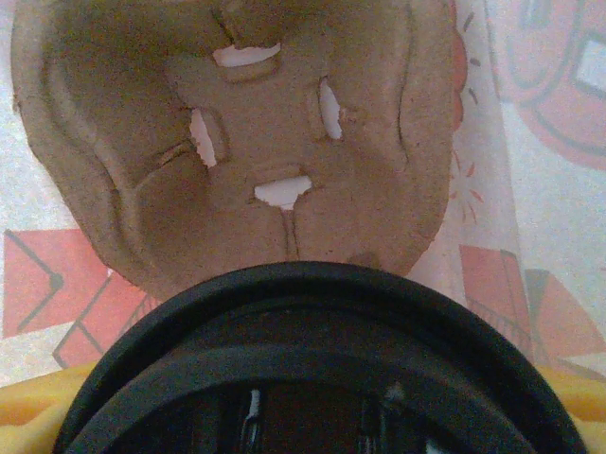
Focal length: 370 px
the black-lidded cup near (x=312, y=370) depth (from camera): 5 cm
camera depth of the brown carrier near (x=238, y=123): 13 cm
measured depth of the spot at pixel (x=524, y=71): 13 cm
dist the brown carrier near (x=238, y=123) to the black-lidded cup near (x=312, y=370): 10 cm
